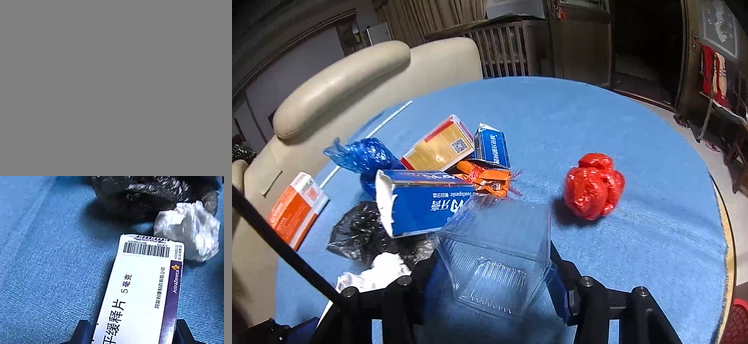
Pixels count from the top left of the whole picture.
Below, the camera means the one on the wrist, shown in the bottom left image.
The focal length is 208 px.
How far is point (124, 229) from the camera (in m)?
0.194
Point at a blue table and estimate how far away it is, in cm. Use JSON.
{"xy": [12, 277], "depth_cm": 17.0}
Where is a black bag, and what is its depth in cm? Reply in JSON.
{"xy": [144, 189], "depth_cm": 14.4}
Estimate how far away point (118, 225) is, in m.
0.197
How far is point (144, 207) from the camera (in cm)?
16.6
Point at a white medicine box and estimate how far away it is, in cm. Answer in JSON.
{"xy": [134, 327], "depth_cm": 11.1}
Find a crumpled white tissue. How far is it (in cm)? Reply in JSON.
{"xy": [188, 229], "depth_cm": 14.3}
